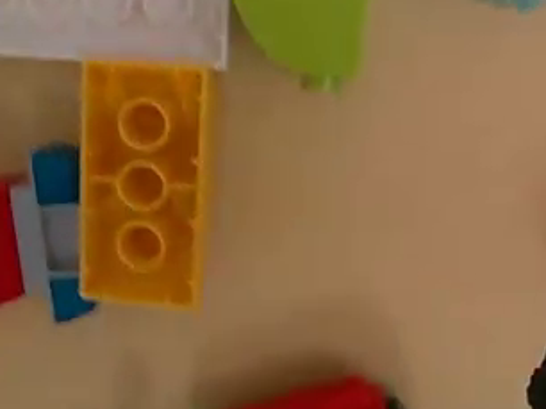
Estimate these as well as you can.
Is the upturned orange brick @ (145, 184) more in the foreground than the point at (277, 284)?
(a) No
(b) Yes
b
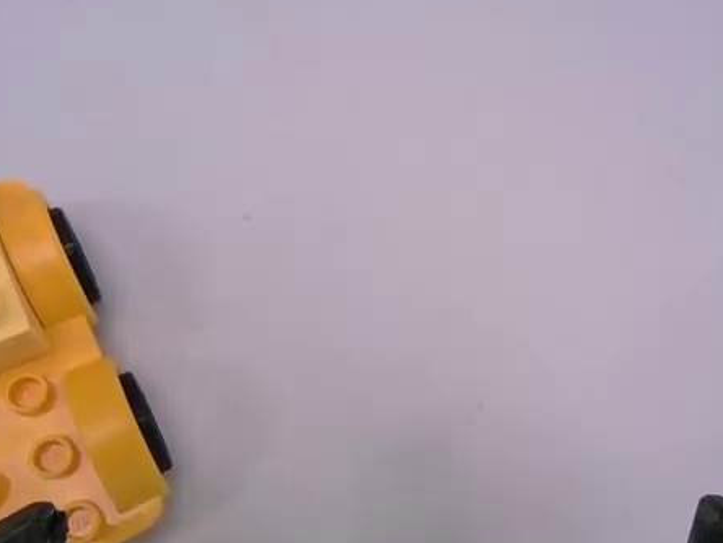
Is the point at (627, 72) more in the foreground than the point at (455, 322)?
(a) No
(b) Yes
a
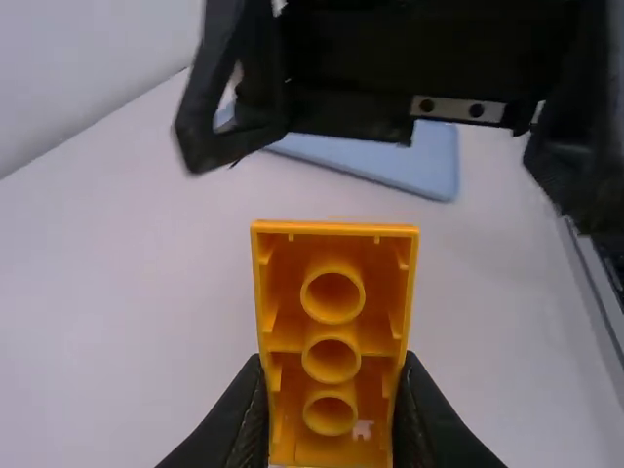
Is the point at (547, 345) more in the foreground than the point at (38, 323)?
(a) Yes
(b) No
b
